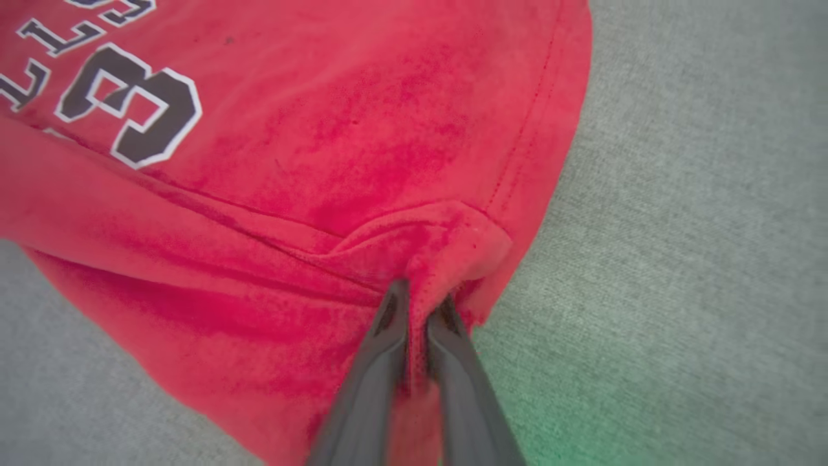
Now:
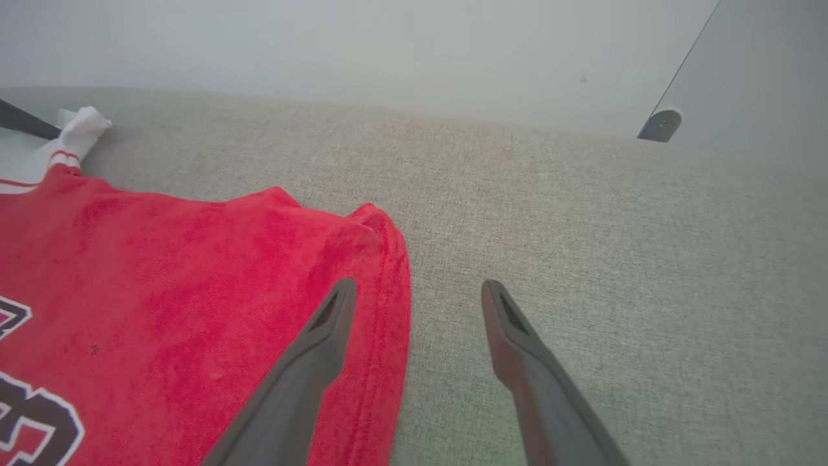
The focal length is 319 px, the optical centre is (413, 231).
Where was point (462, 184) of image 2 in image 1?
[656, 58]
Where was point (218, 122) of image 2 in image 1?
out of view
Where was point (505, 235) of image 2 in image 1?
[716, 162]
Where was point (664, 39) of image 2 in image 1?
out of view
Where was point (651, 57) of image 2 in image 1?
out of view
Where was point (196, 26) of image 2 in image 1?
out of view
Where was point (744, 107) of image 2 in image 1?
out of view
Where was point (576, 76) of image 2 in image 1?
out of view
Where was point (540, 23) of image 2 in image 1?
out of view
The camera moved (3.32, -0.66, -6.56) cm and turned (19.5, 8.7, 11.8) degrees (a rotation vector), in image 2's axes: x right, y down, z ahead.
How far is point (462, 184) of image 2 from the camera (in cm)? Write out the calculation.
Same point in image 1: (656, 58)
Lens distortion: small
Without the rotation = (656, 58) rotated by (-19.5, -8.7, -11.8) degrees = (542, 157)
Disparity in x = 542 - 462 = 80 px
Pixels from centre = 542 - 413 = 129 px
Depth = (focal length · move right - pixels from centre · move ahead) / disparity = (319 · 3.32 - 129 · (-6.56)) / 80 = (1059.08 - (-846.24)) / 80 = 1905.32 / 80 = 23.8 cm
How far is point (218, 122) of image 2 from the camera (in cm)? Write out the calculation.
Same point in image 1: out of view, so can't triangulate
Depth by eye ≈ 28.9 cm
